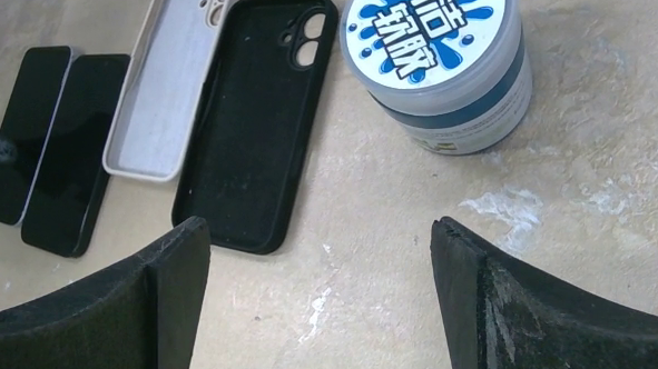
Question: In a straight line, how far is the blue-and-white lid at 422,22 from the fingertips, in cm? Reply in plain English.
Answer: I estimate 8 cm.

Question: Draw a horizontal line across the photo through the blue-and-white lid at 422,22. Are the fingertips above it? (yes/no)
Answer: No.

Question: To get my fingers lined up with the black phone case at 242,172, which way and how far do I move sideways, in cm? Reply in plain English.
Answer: It's 5 cm left.

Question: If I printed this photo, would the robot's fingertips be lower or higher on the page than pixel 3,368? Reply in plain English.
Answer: In the photo, the robot's fingertips appear higher than pixel 3,368.

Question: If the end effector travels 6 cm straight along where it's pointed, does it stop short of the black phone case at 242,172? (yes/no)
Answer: Yes

